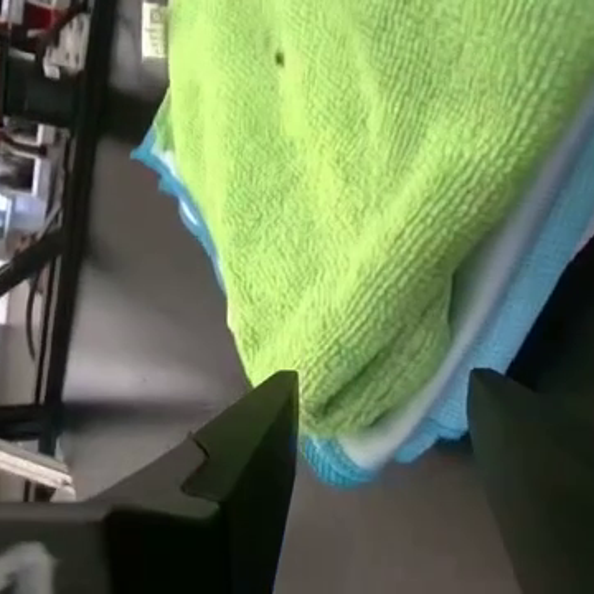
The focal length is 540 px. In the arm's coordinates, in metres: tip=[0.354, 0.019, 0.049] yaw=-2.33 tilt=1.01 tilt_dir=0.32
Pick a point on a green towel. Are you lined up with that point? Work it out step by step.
Green towel: at (370, 114)
Going straight down, the gripper lands at: (456, 384)
Gap right in the picture ~ -0.008 m
Gap up in the picture ~ 0.061 m
Picture right, in the arm's axes = (cos(yaw), sin(yaw)) = (cos(-2.33), sin(-2.33)) = (-0.688, -0.725)
Picture up, in the arm's axes = (-sin(yaw), cos(yaw)) = (0.725, -0.688)
Move = gap right * picture right + gap up * picture up = -0.008 * (-0.688, -0.725) + 0.061 * (0.725, -0.688) = (0.050, -0.036) m
Goal = tip + move = (0.354, 0.019) + (0.050, -0.036) = (0.404, -0.017) m
Length of the move = sqrt(0.050**2 + (-0.036)**2) = 0.062 m
Lined up (within 0.02 m)? 0.062 >= 0.02, so no
